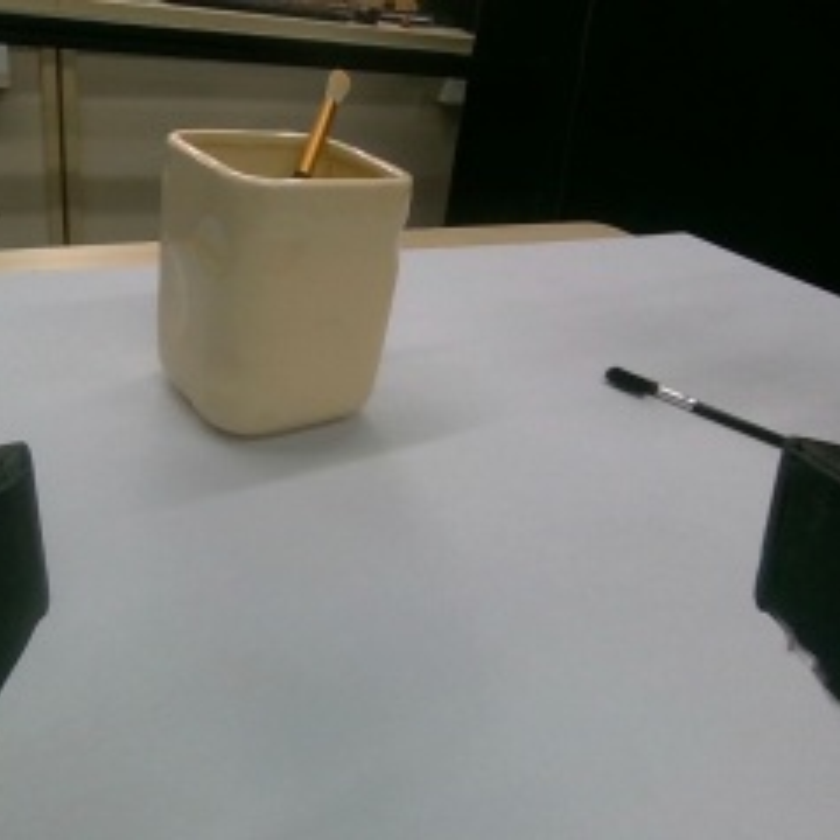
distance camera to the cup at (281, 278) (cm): 27.9
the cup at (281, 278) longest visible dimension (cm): 13.5
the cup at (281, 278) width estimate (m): 0.095
